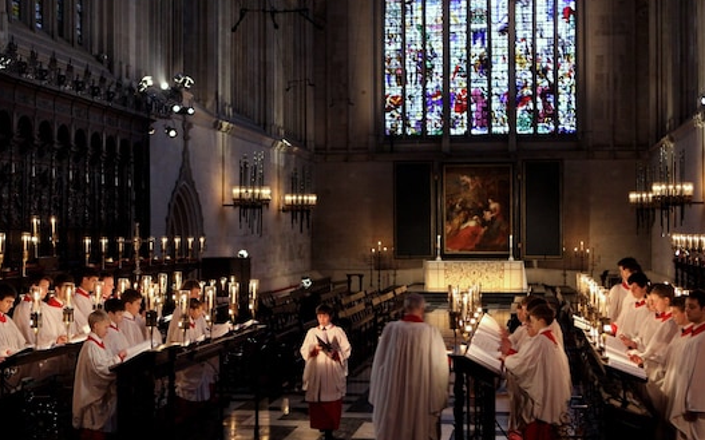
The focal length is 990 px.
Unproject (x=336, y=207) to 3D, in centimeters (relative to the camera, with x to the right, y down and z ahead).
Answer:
(-59, -44, 3641)

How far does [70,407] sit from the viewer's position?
10120 mm

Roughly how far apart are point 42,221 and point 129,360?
29.0 feet

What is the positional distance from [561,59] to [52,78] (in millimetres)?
22993

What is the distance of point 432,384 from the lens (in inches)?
352

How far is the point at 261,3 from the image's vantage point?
30.8m

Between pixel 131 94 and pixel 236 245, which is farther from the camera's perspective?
pixel 236 245

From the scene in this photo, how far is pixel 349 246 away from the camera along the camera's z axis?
36.3 meters

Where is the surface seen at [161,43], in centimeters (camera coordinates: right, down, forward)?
(-449, -415, 2327)

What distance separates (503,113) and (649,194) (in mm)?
8148

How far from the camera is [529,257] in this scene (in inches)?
1381

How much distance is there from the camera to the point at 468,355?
323 inches

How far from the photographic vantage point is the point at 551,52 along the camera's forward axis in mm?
35888

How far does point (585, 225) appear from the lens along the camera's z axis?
115 feet

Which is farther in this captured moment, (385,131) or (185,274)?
(385,131)

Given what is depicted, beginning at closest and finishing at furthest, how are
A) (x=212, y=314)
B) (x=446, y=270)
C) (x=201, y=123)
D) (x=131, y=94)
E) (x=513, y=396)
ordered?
(x=513, y=396) < (x=212, y=314) < (x=131, y=94) < (x=201, y=123) < (x=446, y=270)

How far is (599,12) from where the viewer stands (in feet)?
115

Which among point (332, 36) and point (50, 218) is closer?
point (50, 218)

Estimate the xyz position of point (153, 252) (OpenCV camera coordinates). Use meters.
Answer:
(-4.20, 0.68, 20.87)

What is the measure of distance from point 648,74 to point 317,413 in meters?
26.4

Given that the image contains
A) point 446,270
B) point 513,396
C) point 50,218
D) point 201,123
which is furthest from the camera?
point 446,270

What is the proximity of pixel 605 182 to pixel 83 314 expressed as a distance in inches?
996

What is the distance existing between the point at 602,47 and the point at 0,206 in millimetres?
25066
